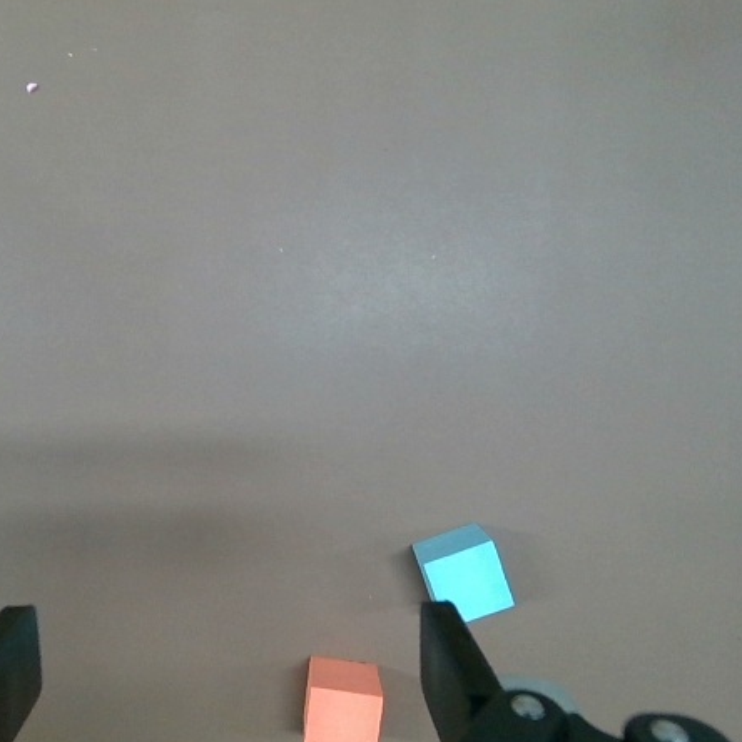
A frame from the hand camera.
<question>Determine whether the cyan block near (x=458, y=560) is wider than 100 millimetres.</question>
<answer>no</answer>
